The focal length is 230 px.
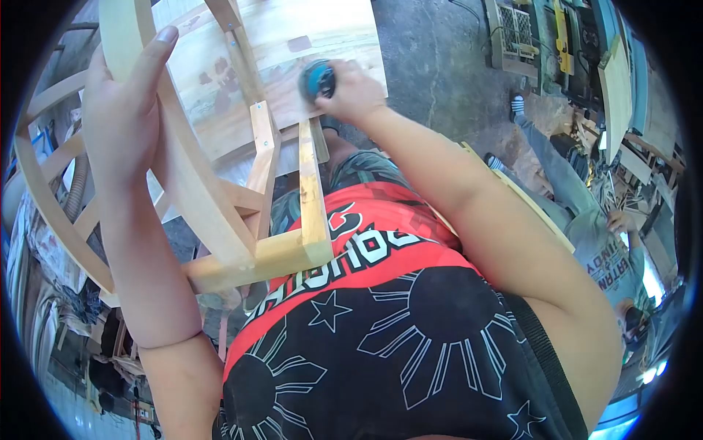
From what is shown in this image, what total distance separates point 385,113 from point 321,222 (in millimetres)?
232

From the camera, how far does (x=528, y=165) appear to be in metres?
1.394

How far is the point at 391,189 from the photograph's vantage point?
0.458m

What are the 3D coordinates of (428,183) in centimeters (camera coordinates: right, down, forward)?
(12.0, -6.3, 30.8)

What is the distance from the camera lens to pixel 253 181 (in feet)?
1.079

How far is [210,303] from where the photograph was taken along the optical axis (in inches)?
48.41

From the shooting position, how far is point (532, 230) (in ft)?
0.566

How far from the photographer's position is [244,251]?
207 mm

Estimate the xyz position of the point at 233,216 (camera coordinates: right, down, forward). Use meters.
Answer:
(-0.106, -0.010, 0.195)

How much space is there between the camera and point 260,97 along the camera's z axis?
42.2 centimetres

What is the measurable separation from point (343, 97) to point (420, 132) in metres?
0.155

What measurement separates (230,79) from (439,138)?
0.449m

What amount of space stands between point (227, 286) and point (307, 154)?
0.236 metres

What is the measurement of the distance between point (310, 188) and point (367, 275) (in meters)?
0.144

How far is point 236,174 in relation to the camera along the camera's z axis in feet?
1.983

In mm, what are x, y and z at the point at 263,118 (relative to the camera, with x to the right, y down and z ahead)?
(-175, -231, 417)

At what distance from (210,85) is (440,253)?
54.5 cm

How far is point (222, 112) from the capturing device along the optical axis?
41.8cm
